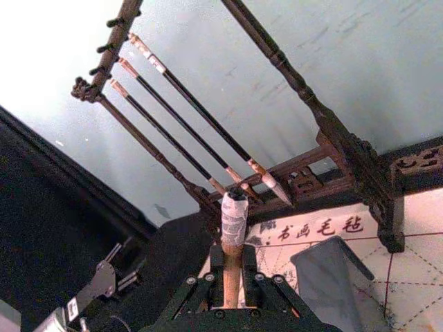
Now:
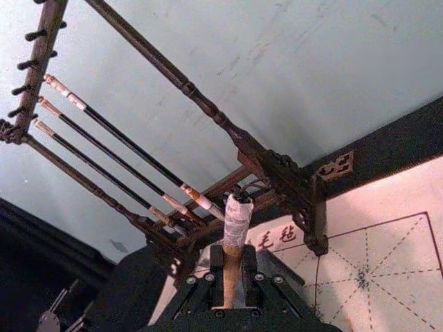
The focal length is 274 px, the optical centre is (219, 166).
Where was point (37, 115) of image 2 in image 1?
[111, 76]
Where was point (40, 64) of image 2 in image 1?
[126, 23]
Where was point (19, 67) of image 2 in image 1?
[108, 24]
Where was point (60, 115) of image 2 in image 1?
[137, 76]
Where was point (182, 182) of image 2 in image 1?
[250, 157]
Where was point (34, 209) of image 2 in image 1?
[90, 166]
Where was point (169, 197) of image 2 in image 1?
[232, 171]
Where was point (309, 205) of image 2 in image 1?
[387, 198]
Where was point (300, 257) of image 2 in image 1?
[367, 251]
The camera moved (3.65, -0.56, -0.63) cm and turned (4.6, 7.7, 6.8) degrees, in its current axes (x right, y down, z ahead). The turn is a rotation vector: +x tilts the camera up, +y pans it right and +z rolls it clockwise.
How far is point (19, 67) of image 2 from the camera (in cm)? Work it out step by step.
Match in image 1: (108, 24)
Lens distortion: small
Without the rotation = (108, 24) rotated by (-4.6, -7.7, -6.8) degrees = (52, 59)
Shift in x = 52 - 19 = 33 px
Pixels from centre = 52 - 219 = -167 px
Depth = (focal length × move right - pixels from centre × move ahead) / shift = (274 × 3.65 - (-167) × (-0.63)) / 33 = (1000.1 - 105.21) / 33 = 894.89 / 33 = 27.1 cm
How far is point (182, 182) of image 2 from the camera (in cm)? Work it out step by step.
Match in image 1: (250, 157)
Lens distortion: small
Without the rotation = (250, 157) rotated by (-4.6, -7.7, -6.8) degrees = (213, 178)
Shift in x = 213 - 182 = 31 px
Pixels from centre = 213 - 219 = -6 px
Depth = (focal length × move right - pixels from centre × move ahead) / shift = (274 × 3.65 - (-6) × (-0.63)) / 31 = (1000.1 - 3.78) / 31 = 996.32 / 31 = 32.1 cm
